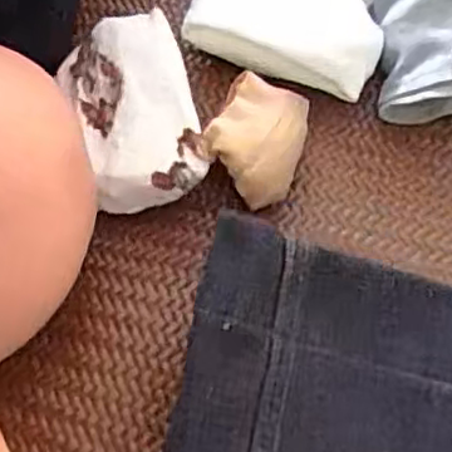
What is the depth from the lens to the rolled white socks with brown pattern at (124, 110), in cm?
38.9
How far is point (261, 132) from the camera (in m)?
0.375
